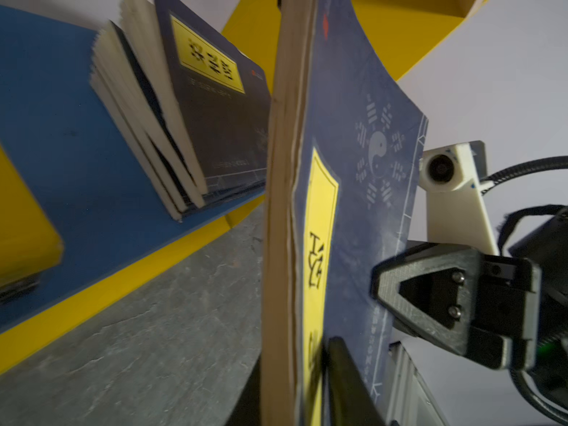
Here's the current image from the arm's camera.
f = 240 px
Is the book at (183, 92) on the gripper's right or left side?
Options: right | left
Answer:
left
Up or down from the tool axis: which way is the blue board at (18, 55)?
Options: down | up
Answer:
up
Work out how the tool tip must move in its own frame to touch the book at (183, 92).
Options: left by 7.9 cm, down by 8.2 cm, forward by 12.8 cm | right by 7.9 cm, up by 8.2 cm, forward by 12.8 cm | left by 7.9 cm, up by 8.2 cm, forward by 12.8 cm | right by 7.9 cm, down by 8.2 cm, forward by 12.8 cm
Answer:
left by 7.9 cm, up by 8.2 cm, forward by 12.8 cm
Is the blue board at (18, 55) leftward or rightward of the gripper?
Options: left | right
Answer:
left
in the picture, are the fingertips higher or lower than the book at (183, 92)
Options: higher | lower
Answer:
lower
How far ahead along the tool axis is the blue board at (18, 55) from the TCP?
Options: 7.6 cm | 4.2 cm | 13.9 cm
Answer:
13.9 cm
